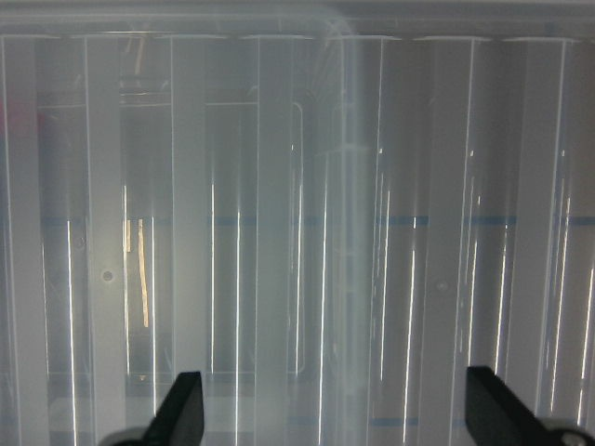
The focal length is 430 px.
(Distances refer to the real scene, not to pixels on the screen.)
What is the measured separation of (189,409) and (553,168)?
0.48 metres

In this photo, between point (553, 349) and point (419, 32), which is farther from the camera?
point (553, 349)

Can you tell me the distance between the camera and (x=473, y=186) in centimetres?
48.0

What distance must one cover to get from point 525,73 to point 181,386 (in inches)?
19.11

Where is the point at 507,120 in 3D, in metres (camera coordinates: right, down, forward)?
(0.225, -0.110, 0.473)

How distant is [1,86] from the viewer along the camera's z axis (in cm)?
46.6

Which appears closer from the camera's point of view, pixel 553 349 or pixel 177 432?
pixel 177 432

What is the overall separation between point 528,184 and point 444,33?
0.623ft

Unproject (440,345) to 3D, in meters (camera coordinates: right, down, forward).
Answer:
(0.159, 0.145, 0.497)

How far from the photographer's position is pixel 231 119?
47.3 cm

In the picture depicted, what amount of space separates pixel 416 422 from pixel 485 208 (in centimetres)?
26.2

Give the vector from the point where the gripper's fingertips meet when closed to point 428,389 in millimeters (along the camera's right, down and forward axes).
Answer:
(135, 139, 342)

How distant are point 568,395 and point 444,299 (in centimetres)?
18.8

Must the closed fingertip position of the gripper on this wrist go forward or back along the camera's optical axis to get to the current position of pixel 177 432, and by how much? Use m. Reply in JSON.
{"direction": "back", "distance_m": 0.045}

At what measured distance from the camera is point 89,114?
18.64 inches

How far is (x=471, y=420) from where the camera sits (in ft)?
0.47

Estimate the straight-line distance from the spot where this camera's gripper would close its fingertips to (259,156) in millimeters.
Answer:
348

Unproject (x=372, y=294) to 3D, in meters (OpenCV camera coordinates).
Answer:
(0.079, 0.085, 0.492)

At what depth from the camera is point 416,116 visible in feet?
1.55

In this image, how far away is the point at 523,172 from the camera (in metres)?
0.48

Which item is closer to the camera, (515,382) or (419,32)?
(419,32)

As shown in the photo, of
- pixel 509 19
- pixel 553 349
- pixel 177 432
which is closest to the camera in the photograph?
pixel 177 432

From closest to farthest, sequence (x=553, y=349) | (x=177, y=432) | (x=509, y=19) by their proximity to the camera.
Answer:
1. (x=177, y=432)
2. (x=509, y=19)
3. (x=553, y=349)

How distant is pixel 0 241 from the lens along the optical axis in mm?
490

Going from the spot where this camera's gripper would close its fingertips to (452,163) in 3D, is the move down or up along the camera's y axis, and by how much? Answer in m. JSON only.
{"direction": "up", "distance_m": 0.123}

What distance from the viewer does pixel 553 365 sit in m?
0.50

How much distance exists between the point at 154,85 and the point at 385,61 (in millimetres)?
253
